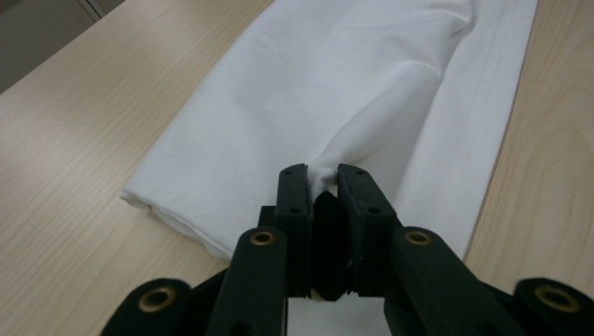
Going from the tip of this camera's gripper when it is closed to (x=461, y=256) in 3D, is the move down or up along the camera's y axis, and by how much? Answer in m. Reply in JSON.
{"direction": "down", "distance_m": 0.031}

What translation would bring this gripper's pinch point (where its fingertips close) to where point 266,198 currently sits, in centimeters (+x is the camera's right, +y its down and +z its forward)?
(-2.6, 0.9, 5.2)

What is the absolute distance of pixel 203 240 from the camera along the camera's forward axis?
0.16m

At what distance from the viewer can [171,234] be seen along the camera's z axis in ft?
0.58

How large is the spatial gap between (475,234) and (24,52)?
168.2 cm

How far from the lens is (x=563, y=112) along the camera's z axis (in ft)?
0.51

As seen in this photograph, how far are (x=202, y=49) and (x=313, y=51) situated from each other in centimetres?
13.2

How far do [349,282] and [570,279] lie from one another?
0.316 feet

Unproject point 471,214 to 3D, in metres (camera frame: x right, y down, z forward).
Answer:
(0.080, 0.021, 0.139)

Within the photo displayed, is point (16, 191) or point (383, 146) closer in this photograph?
point (383, 146)

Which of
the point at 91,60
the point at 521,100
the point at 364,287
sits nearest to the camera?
the point at 364,287

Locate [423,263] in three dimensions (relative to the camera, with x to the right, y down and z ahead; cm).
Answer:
(2.5, 1.9, 6.1)

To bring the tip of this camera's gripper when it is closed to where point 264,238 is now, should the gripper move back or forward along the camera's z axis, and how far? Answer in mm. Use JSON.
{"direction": "back", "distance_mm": 40}

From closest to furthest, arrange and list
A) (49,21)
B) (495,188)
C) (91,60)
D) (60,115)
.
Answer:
(495,188)
(60,115)
(91,60)
(49,21)

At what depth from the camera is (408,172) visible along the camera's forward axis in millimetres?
156

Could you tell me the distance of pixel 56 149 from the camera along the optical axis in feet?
0.87

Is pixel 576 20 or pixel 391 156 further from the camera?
pixel 576 20

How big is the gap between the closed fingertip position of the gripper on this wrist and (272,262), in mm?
54

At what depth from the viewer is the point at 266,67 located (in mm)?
225

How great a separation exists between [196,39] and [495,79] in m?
0.27

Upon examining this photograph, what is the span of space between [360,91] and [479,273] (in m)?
0.12

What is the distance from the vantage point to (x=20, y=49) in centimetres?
121.0

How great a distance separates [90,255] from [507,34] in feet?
0.98

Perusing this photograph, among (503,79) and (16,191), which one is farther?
(16,191)

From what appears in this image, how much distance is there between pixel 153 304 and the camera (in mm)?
56

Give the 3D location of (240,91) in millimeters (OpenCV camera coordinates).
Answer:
(-40, -54, 214)

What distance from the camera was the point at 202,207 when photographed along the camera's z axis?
17.2 cm
